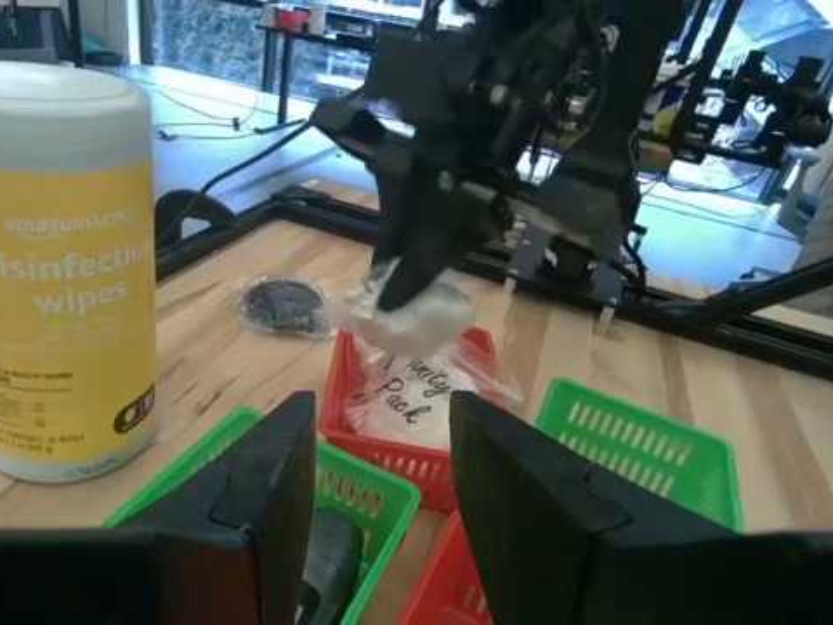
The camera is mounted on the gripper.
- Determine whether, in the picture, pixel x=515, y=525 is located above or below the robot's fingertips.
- In the picture, pixel x=515, y=525 is below the robot's fingertips.
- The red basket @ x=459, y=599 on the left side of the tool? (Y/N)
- N.
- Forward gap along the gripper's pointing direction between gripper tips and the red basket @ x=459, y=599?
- Along the gripper's pointing direction, the red basket @ x=459, y=599 lies ahead of the fingertips by 117 mm.
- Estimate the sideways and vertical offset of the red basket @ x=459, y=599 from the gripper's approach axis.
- The alignment correction needed for the red basket @ x=459, y=599 in the gripper's own frame is 48 mm to the right and 171 mm down.
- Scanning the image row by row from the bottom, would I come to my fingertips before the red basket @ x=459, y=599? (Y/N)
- N.
